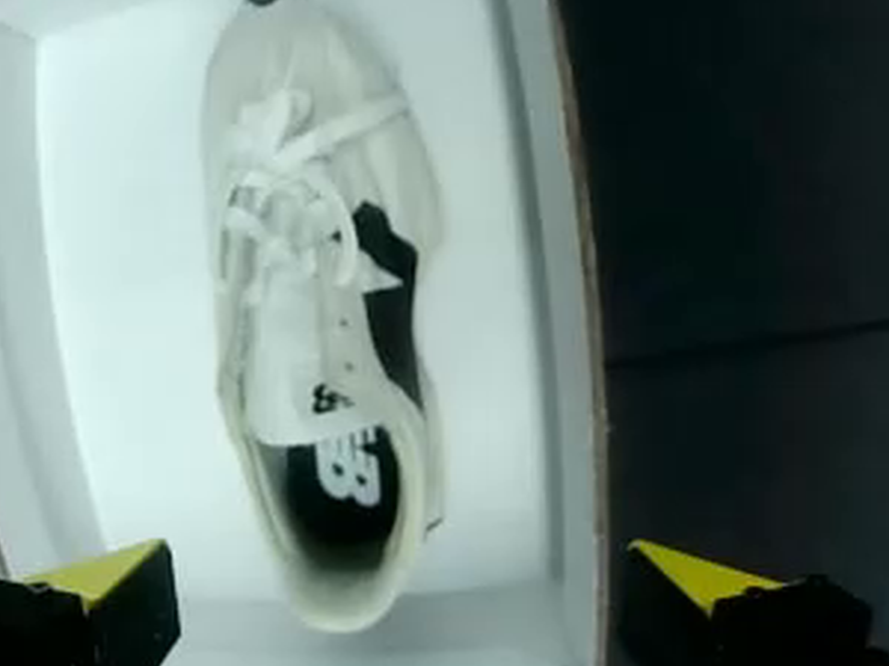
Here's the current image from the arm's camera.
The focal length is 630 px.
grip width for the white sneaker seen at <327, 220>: 8 cm
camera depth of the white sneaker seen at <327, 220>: 24 cm
